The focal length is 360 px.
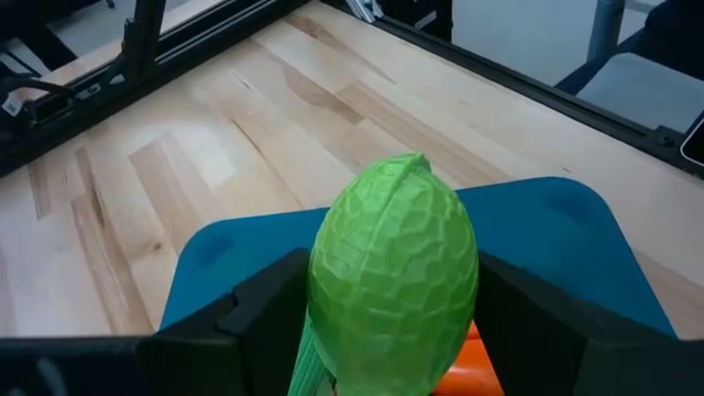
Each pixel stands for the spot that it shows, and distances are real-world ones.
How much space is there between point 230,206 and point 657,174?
0.287m

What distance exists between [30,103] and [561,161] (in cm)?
49.4

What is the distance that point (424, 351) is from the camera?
86 mm

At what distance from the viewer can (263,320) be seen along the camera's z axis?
0.224 feet

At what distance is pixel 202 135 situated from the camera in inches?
12.93

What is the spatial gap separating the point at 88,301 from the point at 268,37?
0.320m

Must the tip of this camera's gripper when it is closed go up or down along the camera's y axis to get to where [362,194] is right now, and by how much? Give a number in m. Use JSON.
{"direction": "up", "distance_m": 0.021}

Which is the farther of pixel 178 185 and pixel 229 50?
pixel 229 50

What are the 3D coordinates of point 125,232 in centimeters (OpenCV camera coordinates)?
(-18.0, 2.4, 27.7)

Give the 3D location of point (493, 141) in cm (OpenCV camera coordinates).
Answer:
(10.0, -4.4, 25.8)

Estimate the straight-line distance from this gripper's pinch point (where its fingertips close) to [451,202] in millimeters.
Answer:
28

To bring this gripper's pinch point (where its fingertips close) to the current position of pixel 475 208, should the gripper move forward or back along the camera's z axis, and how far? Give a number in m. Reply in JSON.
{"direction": "forward", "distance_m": 0.058}

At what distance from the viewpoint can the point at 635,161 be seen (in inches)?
8.89

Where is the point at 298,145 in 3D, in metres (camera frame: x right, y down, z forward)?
(-0.047, -0.046, 0.295)

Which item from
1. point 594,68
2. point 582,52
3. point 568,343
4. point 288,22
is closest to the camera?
point 568,343

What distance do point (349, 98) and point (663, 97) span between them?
47.1 centimetres

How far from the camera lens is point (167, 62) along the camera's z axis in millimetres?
388

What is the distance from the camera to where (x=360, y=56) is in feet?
1.159

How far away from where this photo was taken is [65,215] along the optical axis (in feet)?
0.994

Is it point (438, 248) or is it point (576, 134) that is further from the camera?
point (576, 134)

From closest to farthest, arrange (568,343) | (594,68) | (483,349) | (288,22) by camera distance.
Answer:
(568,343), (483,349), (288,22), (594,68)

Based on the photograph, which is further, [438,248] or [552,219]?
[552,219]

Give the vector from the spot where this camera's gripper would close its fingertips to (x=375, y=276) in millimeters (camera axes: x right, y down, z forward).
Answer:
(-5, -1, -25)

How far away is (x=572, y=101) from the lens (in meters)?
0.262

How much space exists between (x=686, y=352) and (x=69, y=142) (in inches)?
18.67

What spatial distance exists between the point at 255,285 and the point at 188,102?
346 mm

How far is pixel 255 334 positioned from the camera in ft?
0.211
